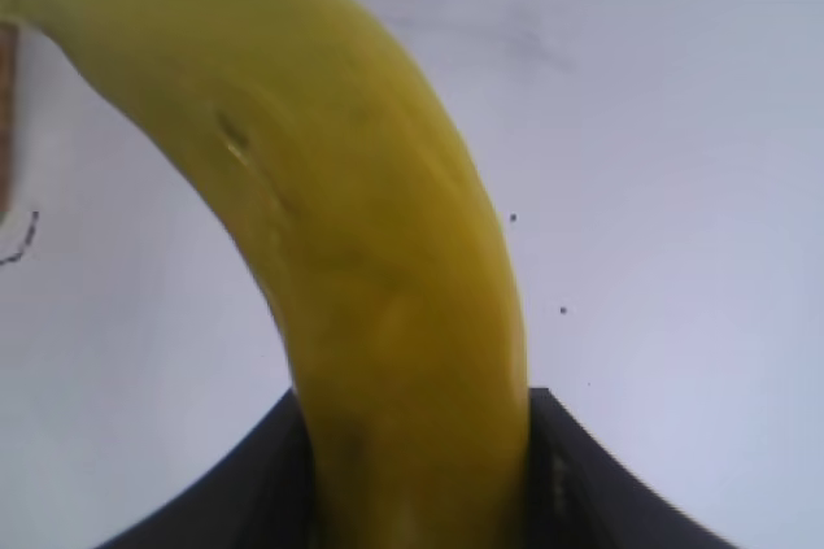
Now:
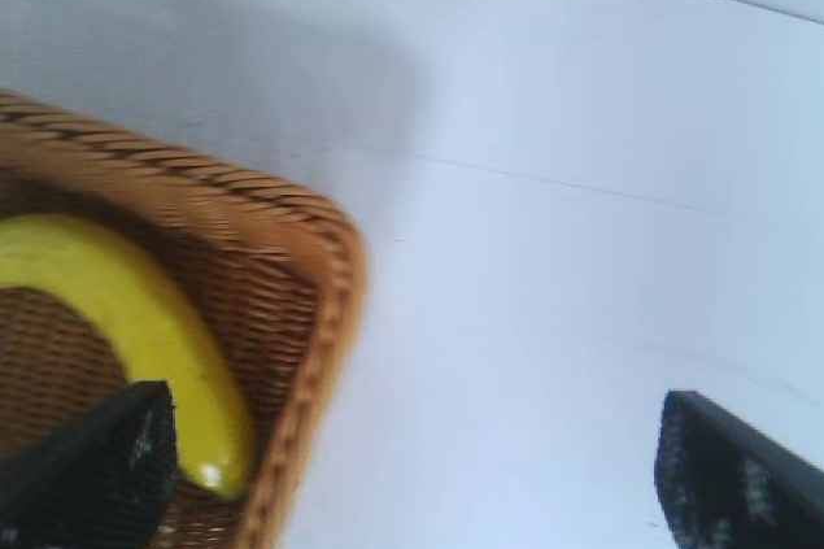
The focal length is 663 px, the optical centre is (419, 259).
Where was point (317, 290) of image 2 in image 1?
out of view
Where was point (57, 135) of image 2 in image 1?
out of view
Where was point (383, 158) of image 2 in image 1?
out of view
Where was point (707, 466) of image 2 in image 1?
on the gripper
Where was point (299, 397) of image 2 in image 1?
out of view
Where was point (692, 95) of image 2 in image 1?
out of view
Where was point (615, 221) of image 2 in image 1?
out of view
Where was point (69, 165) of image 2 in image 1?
out of view
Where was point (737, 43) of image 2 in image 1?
out of view
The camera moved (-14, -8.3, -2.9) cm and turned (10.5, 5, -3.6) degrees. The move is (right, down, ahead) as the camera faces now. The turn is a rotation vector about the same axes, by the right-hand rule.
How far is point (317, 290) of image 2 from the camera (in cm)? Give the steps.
In image 1: out of view, so can't triangulate
Depth ~ 32.7 cm
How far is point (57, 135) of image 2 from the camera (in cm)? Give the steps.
In image 1: out of view, so can't triangulate
Depth ~ 26.0 cm
